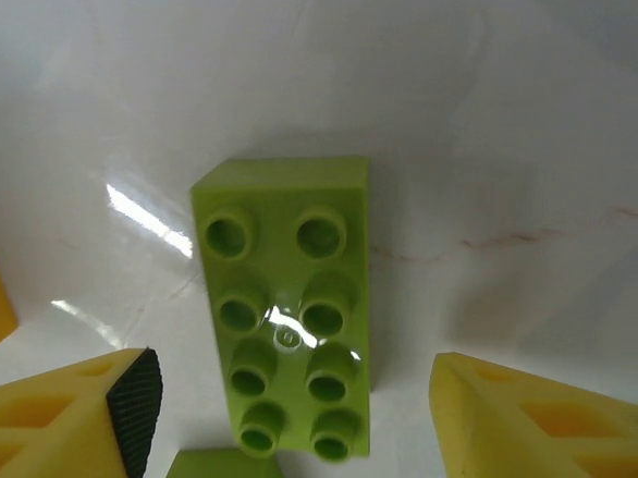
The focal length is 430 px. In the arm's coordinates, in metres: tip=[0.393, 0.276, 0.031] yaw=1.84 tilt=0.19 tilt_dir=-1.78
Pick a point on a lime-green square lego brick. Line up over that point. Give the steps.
Lime-green square lego brick: pixel (200, 462)
Going straight down, the gripper lands at: (293, 369)
Error right in the picture: about -0.030 m
Error up in the picture: about -0.050 m
Picture right, in the arm's axes = (cos(yaw), sin(yaw)) = (cos(1.84), sin(1.84)) = (-0.266, 0.964)
Picture up, in the arm's axes = (-sin(yaw), cos(yaw)) = (-0.964, -0.266)
Move = error right * picture right + error up * picture up = -0.030 * (-0.266, 0.964) + (-0.050) * (-0.964, -0.266) = (0.056, -0.016) m
Target = tip + move = (0.393, 0.276) + (0.056, -0.016) = (0.449, 0.260) m
Distance to move = sqrt(0.056^2 + (-0.016)^2) = 0.058 m
Lined up to begin with (within 0.02 m)? 0.058 >= 0.02, so no
